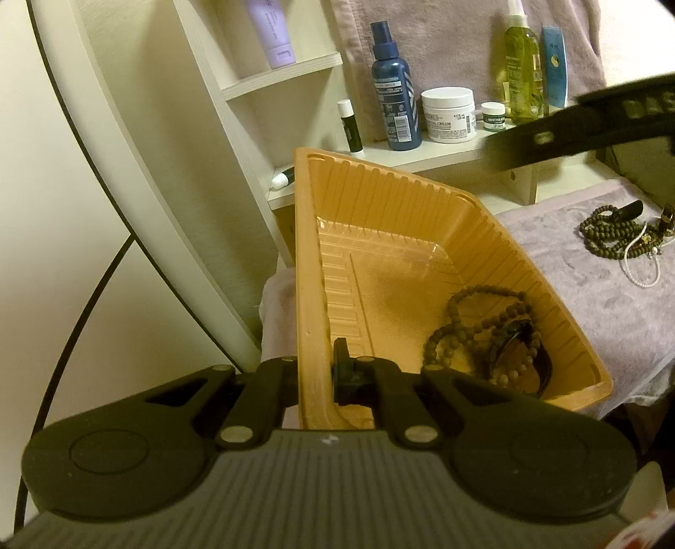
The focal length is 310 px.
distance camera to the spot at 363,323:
8 inches.
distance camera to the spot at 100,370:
10 inches.
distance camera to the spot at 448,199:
12 inches.
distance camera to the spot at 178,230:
16 inches.
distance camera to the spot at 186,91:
12 inches.
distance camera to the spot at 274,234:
14 inches.
